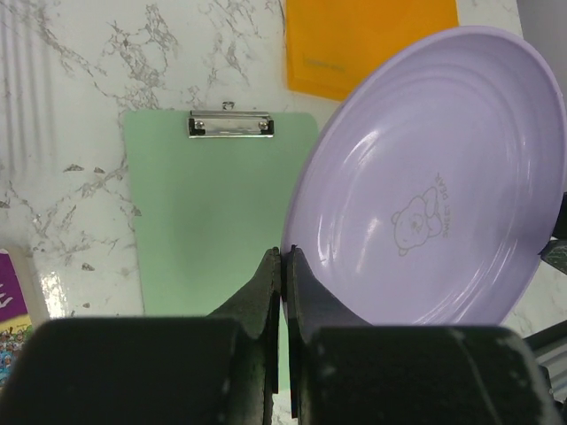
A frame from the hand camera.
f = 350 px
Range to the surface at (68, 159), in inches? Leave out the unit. 12.4
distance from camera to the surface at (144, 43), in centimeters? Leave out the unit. 35.5
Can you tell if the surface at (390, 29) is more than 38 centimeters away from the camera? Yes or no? Yes
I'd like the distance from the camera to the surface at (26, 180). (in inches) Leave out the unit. 11.8
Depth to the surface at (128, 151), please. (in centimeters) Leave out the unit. 33.4
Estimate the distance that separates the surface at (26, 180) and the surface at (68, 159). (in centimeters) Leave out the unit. 3.7
